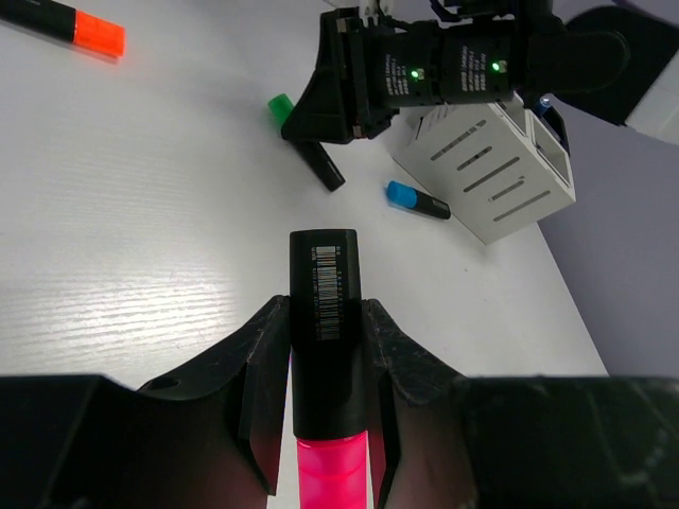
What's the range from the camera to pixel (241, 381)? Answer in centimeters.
Seen from the camera, pixel (241, 381) lies at a depth of 7.8 cm.
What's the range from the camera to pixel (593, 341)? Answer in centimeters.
Seen from the camera, pixel (593, 341) lies at a depth of 73.9 cm.
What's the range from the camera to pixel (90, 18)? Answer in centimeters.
Seen from the camera, pixel (90, 18) lies at a depth of 29.5 cm.
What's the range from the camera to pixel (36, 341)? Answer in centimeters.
Seen from the camera, pixel (36, 341) lies at a depth of 20.9 cm.
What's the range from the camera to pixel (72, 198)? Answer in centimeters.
Seen from the camera, pixel (72, 198) lies at a depth of 25.1 cm.
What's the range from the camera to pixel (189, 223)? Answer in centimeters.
Seen from the camera, pixel (189, 223) lies at a depth of 29.6 cm.
